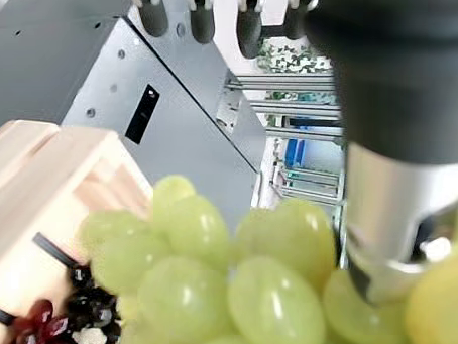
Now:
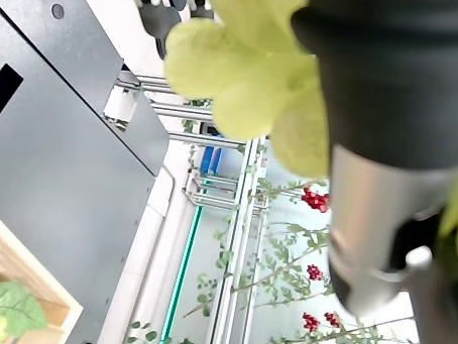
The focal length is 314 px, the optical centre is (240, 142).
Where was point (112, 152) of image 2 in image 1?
[224, 152]
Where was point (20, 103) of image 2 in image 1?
[159, 116]
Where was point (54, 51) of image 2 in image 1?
[180, 66]
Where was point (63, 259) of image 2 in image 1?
hidden
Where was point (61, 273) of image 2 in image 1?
hidden
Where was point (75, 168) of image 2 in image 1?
[198, 169]
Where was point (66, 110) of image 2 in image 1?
[190, 118]
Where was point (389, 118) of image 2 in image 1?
on the gripper
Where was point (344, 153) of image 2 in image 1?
on the gripper
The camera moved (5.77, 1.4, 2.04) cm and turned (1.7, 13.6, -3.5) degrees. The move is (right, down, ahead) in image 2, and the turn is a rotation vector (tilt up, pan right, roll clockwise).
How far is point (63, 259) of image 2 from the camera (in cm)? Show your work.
In image 1: hidden, so can't triangulate
Depth ≈ 52.7 cm
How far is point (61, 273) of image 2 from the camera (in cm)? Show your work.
In image 1: hidden, so can't triangulate
Depth ≈ 53.0 cm
